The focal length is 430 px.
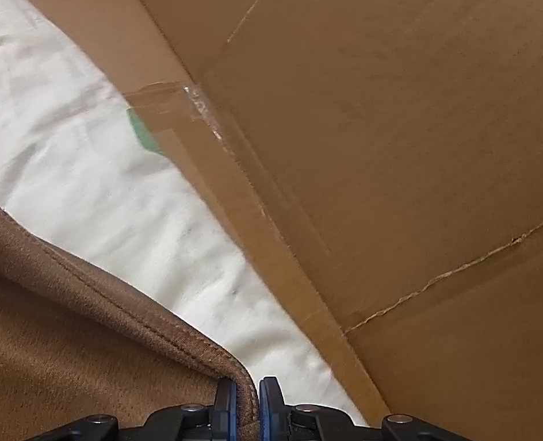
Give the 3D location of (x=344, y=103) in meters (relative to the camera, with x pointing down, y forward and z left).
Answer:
(-0.065, 0.230, -0.040)

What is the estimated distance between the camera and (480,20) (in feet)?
0.542

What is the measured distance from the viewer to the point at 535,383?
167mm

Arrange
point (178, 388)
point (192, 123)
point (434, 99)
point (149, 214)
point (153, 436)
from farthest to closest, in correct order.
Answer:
point (192, 123), point (149, 214), point (434, 99), point (178, 388), point (153, 436)

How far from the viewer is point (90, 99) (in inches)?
9.33

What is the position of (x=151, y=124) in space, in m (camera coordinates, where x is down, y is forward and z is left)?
(-0.065, 0.271, 0.077)

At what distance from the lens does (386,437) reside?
3.17 inches

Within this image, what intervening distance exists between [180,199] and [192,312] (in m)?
0.066

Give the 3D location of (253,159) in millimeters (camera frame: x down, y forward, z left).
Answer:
(-41, 288, 12)

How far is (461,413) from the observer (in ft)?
0.679

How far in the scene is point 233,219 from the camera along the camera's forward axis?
0.261m

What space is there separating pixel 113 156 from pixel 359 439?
0.199 metres

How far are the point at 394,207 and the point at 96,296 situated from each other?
0.151m

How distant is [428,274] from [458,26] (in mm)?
125

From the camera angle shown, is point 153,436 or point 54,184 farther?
point 54,184

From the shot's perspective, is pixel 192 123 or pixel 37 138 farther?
pixel 192 123

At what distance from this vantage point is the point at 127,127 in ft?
0.795

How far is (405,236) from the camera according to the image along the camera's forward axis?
0.714 ft

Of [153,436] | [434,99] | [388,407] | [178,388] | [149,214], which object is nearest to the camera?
[153,436]

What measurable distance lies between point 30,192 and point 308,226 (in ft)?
0.532

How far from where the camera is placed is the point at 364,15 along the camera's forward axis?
208mm

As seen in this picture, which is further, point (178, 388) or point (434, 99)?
point (434, 99)

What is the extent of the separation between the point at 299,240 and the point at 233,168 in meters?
0.066
